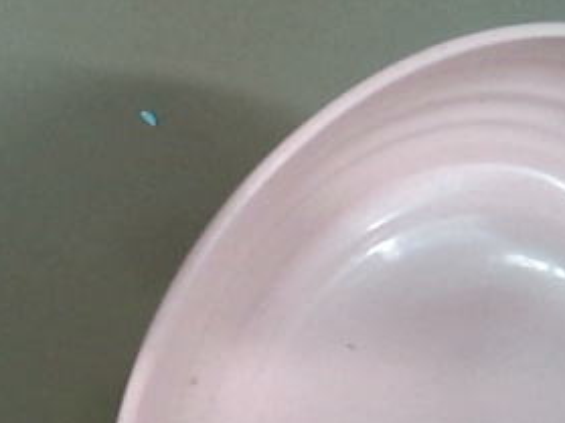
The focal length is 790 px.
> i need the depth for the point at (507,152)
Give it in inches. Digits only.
7.3
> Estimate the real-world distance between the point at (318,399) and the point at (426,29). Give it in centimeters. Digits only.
19.4
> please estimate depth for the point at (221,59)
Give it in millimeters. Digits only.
319
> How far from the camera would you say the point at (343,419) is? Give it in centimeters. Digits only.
18.9
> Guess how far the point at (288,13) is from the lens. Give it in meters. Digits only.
0.322
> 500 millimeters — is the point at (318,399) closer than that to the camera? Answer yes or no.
Yes
